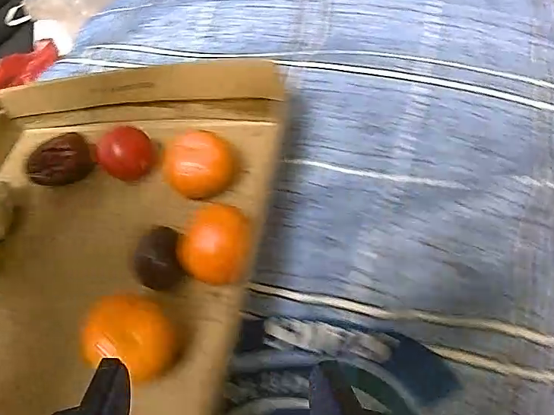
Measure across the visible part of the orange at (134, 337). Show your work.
Real size ≈ 3.8 cm
Edge pixels: (86, 317), (175, 355)
Size in the image = √((175 - 86)² + (355 - 317)²) = 97 px
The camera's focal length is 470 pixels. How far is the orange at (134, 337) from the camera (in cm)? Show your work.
Distance from the camera = focal length × real size / size in the image = 470 × 3.8 / 97 = 18.4 cm
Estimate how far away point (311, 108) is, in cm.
24.3
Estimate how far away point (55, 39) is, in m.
0.734
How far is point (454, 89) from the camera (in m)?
0.218
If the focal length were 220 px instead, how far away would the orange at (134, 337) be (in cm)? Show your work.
Distance from the camera = focal length × real size / size in the image = 220 × 3.8 / 97 = 8.6 cm
